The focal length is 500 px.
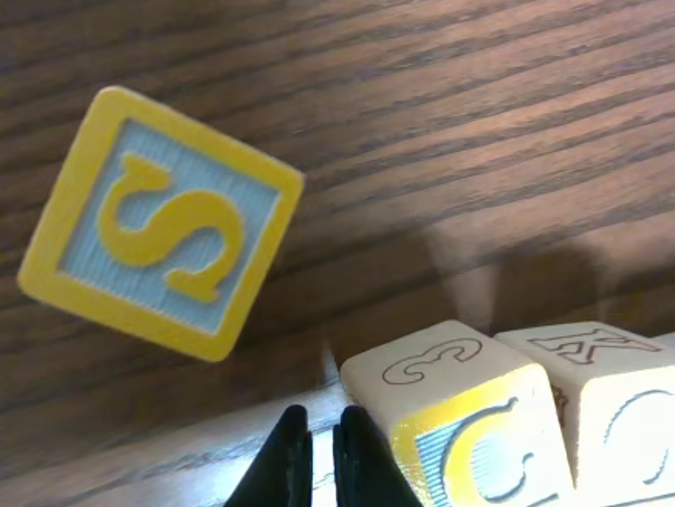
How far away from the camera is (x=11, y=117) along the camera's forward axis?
87 mm

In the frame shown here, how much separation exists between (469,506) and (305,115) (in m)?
0.077

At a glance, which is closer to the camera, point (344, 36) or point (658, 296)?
point (344, 36)

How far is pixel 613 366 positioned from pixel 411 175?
0.053 meters

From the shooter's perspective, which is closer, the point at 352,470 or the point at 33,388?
the point at 352,470

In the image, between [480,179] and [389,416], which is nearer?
[389,416]

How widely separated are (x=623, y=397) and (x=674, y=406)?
0.038 feet

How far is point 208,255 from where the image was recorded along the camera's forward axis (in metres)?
0.069

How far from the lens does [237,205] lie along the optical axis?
70 mm

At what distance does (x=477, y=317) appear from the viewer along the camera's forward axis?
115mm

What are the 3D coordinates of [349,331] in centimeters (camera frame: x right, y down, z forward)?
(0.2, 1.6, 10.8)

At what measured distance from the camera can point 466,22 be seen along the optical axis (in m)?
0.106

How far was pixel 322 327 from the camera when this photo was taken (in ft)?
0.347

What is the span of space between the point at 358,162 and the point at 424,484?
61mm

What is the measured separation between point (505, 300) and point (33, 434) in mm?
102

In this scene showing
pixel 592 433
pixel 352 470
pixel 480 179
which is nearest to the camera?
pixel 352 470

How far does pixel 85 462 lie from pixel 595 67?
13.8 centimetres

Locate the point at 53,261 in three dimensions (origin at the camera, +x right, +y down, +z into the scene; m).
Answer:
(-0.037, 0.001, 0.064)

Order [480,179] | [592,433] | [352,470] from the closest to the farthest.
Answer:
[352,470], [592,433], [480,179]

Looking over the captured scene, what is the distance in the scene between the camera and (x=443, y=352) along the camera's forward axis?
0.099m

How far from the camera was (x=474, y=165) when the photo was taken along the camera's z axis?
0.111 meters

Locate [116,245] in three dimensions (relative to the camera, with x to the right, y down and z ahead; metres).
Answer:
(-0.029, -0.001, 0.065)

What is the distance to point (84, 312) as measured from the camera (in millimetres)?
66
